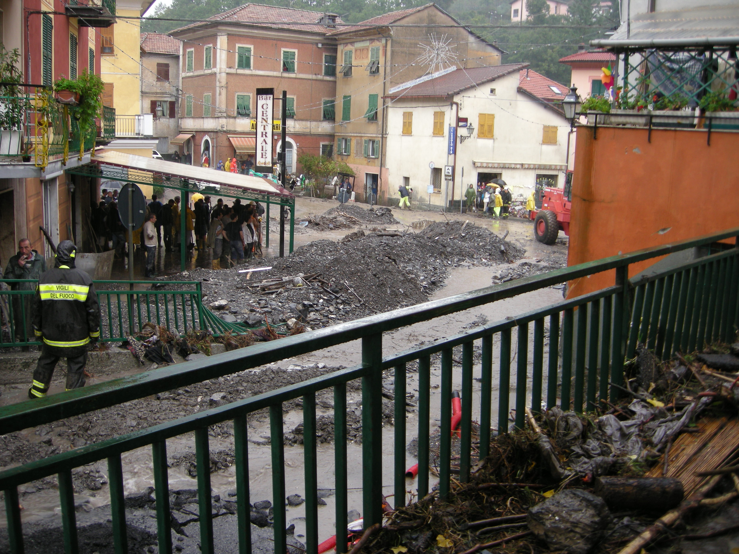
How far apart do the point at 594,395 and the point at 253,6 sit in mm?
48896

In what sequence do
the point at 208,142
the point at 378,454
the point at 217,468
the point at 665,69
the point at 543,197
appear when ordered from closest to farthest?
the point at 378,454
the point at 217,468
the point at 665,69
the point at 543,197
the point at 208,142

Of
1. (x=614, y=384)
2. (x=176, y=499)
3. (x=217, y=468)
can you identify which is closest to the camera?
(x=614, y=384)

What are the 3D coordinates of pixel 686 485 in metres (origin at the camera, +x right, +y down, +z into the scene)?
(1.28, 0.84, 2.70)

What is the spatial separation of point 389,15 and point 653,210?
4059 centimetres

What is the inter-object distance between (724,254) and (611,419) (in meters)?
1.82

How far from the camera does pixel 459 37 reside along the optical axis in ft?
145

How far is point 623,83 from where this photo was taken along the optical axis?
912 cm

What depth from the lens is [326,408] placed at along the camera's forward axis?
776 cm

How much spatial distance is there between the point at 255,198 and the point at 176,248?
380 centimetres

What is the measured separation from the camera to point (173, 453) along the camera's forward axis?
639 centimetres

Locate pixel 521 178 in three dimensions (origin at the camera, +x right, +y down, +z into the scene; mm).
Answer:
(8866, -5756, 38938)

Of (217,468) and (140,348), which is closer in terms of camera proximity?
(217,468)

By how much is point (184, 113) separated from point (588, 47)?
29912 millimetres

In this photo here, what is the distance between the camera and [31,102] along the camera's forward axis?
480 inches

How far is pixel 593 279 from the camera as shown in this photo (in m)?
8.13

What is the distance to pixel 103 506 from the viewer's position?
4.37 meters

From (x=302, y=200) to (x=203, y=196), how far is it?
44.0 ft

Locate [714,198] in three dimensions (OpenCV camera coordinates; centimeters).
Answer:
(359, -82, 696)

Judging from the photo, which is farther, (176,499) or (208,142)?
(208,142)

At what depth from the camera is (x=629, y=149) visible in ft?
26.0

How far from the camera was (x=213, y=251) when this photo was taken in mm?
19250
